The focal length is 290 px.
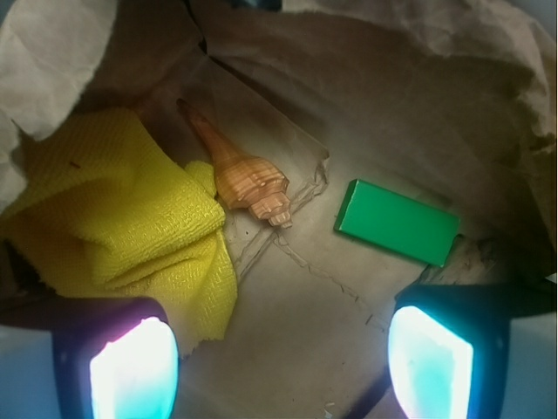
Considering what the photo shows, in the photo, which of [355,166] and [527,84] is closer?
[527,84]

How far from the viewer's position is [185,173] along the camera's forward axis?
14.3 centimetres

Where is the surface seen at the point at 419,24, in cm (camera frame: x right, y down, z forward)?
(3.7, -4.5, 6.5)

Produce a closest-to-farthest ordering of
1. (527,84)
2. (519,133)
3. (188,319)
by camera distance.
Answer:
1. (527,84)
2. (519,133)
3. (188,319)

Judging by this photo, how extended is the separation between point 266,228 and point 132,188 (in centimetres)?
7.1

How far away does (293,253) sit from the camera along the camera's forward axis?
0.163 m

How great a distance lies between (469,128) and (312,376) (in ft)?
0.503

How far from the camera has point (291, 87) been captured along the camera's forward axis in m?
0.155

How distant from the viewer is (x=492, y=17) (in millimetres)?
56

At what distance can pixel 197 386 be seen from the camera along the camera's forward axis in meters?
0.164

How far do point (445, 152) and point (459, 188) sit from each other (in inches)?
1.04

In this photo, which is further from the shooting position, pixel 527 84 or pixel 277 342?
pixel 277 342

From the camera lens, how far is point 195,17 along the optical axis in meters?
0.113

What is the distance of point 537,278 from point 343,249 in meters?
0.116

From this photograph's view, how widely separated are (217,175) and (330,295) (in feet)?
0.307

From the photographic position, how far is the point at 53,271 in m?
0.117

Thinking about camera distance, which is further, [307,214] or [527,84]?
[307,214]

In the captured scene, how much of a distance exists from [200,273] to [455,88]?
14.0 centimetres

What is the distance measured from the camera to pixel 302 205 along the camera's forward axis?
0.162 m

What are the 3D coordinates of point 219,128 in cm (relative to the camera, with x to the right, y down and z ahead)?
(-2.5, -4.6, 15.6)

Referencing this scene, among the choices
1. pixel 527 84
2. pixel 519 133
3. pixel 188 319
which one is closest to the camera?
pixel 527 84

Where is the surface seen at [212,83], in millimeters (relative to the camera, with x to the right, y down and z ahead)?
(-29, -72, 158)

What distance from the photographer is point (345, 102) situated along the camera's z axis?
0.485ft
